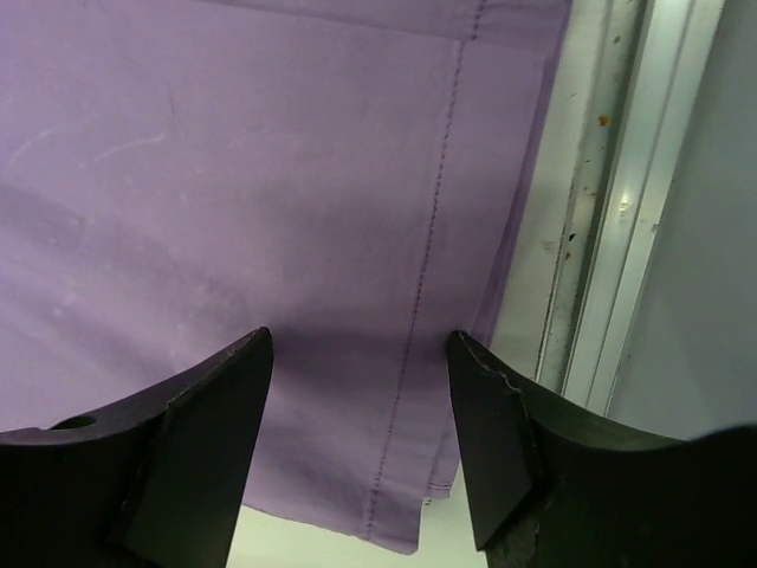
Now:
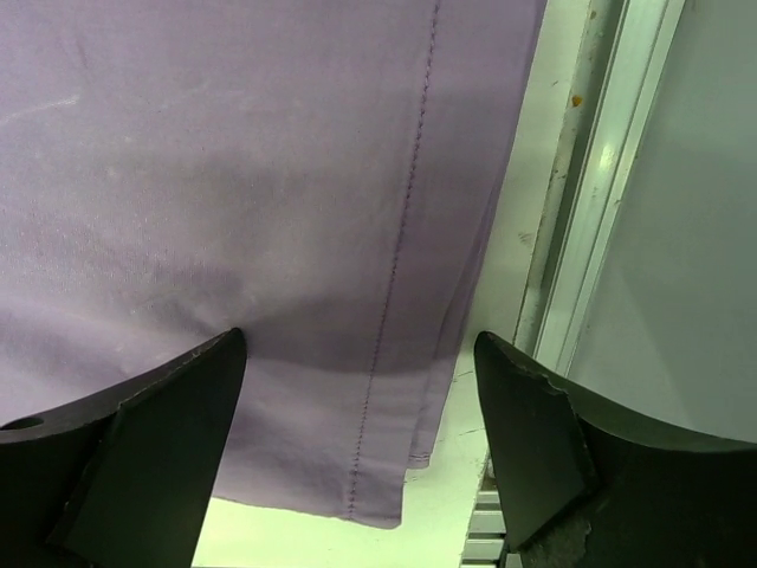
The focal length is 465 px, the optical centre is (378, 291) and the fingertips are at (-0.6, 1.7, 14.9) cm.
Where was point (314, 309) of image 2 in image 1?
[346, 325]
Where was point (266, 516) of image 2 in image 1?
[292, 530]
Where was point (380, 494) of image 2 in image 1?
[398, 516]
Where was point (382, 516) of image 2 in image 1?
[400, 539]
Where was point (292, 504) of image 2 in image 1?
[314, 518]
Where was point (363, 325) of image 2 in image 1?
[391, 343]
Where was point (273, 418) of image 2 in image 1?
[304, 429]
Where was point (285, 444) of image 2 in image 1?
[312, 455]
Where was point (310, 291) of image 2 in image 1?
[343, 309]
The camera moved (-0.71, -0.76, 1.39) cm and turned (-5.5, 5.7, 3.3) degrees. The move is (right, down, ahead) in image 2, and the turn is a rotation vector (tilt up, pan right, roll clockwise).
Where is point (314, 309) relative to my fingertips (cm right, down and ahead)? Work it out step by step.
Same point in image 1: (346, 325)
Lens distortion: small
Corrected for the turn = (346, 325) rotated by (5.5, -5.7, -3.3) degrees = (300, 284)
Shift in y = 284 - 309 = -25 px
Pixels from centre = 284 - 291 = -7 px
Depth = (focal length * move down - pixels from centre * move ahead) / shift = (465 * (-0.76) - (-7) * 1.39) / (-25) = (-353.4 - (-9.73)) / (-25) = -343.67 / (-25) = 13.7 cm
Right of the camera = (x - centre x) * depth / focal length = (314 - 378) * 13.7 / 465 = -1.9 cm
Down from the camera = (y - centre y) * depth / focal length = (309 - 291) * 13.7 / 465 = 0.5 cm
Offset = (right, down, depth) - fingertips = (-1.9, 0.5, 13.7) - (-0.6, 1.7, 14.9) = (-1.3, -1.2, -1.2) cm
Is that point where the fingertips would close? maybe
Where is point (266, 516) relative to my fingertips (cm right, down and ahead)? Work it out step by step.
Same point in image 1: (292, 530)
Lens distortion: small
Corrected for the turn = (292, 530) rotated by (5.5, -5.7, -3.3) degrees = (261, 486)
Shift in y = 486 - 516 = -30 px
Pixels from centre = 486 - 291 = 195 px
Depth = (focal length * move down - pixels from centre * move ahead) / shift = (465 * (-0.76) - 195 * 1.39) / (-30) = (-353.4 - 271.05) / (-30) = -624.45 / (-30) = 20.8 cm
Right of the camera ≈ -5.1 cm
Down from the camera ≈ 10.2 cm
Offset = (right, down, depth) - fingertips = (-5.1, 10.2, 20.8) - (-0.6, 1.7, 14.9) = (-4.5, 8.5, 5.9) cm
Is that point where the fingertips would close? no
